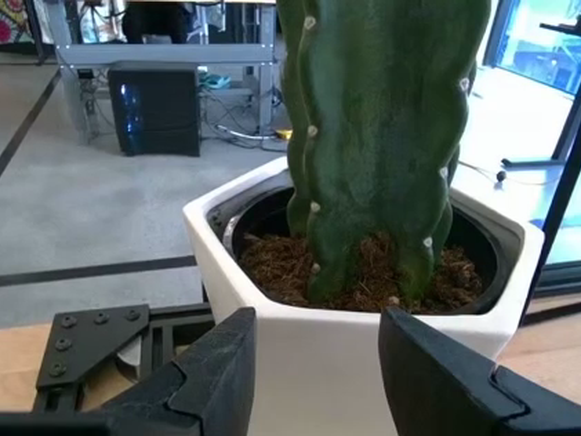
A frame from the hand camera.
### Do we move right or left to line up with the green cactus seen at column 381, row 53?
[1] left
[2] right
[2] right

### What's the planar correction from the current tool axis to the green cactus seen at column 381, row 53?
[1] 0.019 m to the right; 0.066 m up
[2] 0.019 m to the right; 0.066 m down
[1] 0.019 m to the right; 0.066 m up

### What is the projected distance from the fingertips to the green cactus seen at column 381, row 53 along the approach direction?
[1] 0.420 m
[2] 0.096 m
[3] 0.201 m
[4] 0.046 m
[4] 0.046 m

